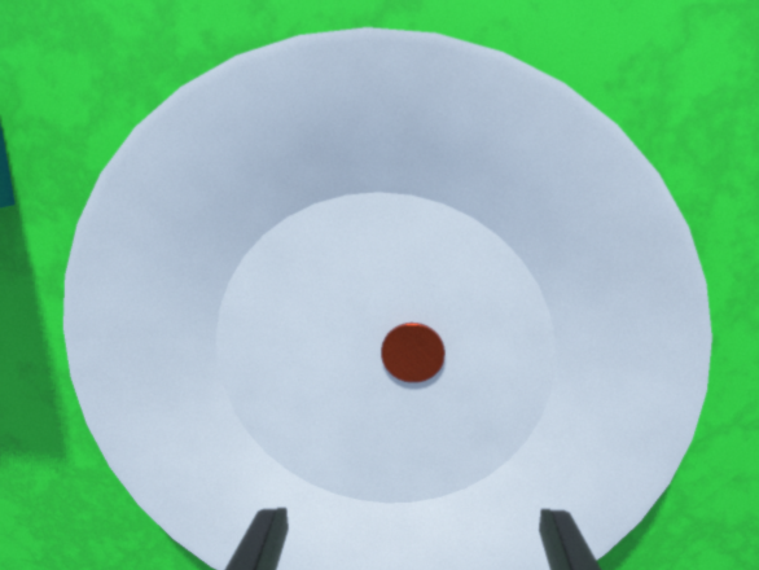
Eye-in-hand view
fingertip-to-plate at (x=352, y=241) distance: 9.2 cm.
left/right shift for point (x=7, y=430): 16.7 cm to the left.
shift to point the jaws at the coin at (x=412, y=353): 0.1 cm to the left; 1.2 cm up.
Image vertical correction to aim the jaws at point (x=181, y=222): Up.
lateral correction for point (x=181, y=222): Left.
range to point (x=310, y=452) from gripper tips: 9.1 cm.
the coin at (x=412, y=353) along-axis offset from the gripper tips: 7.0 cm.
forward distance from the fingertips along the tool axis to point (x=7, y=430): 8.5 cm.
